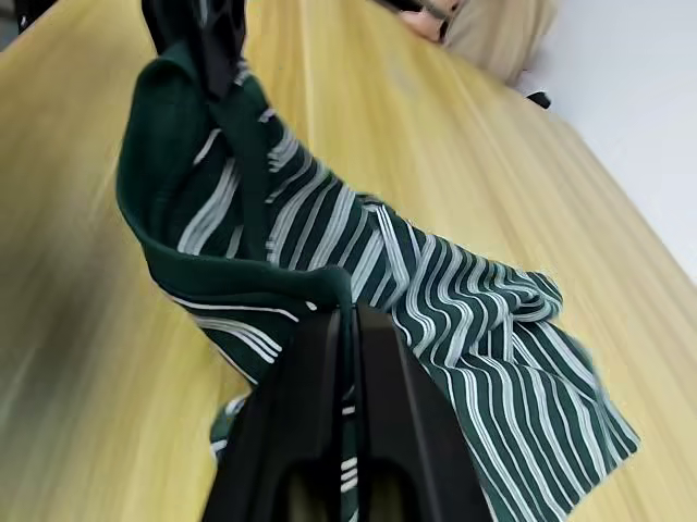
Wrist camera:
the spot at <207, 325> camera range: 132 mm
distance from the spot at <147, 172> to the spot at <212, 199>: 26 mm
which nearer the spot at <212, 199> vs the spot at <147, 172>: the spot at <147, 172>
